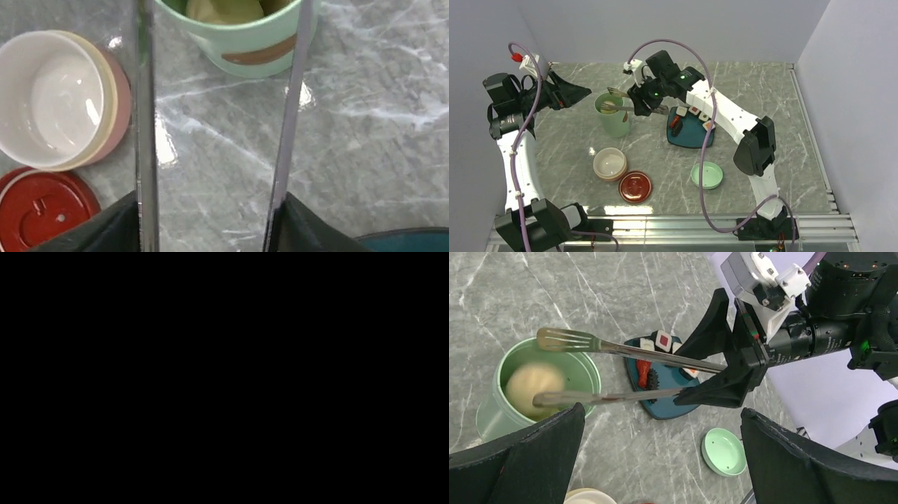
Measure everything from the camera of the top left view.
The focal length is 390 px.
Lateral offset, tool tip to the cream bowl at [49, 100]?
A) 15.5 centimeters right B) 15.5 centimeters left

B

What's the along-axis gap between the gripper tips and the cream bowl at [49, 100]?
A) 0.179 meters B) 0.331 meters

A

